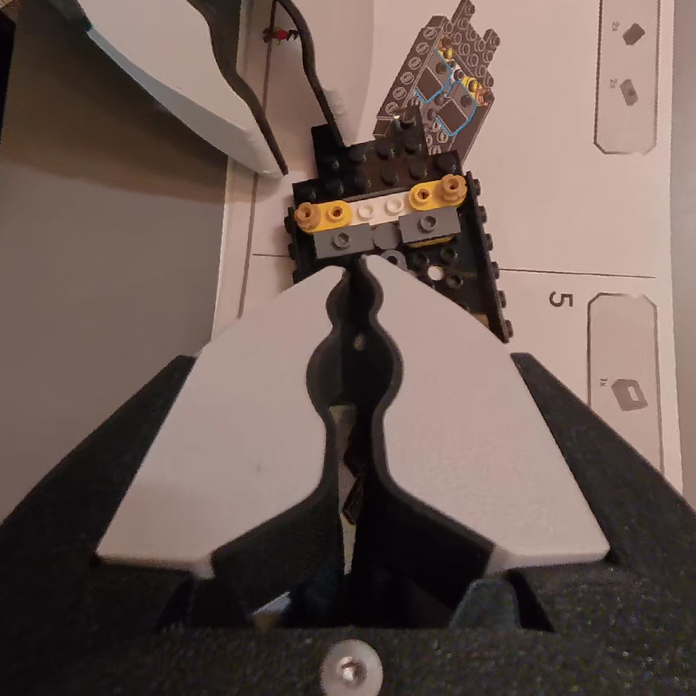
Report the depth value at the model at (384, 217). [cm] No need to be exact.
15
does the booklet at (549, 197) sit further than 8 cm away from the lens
Yes
please estimate depth for point (284, 344)
[cm] No need to be exact.
10
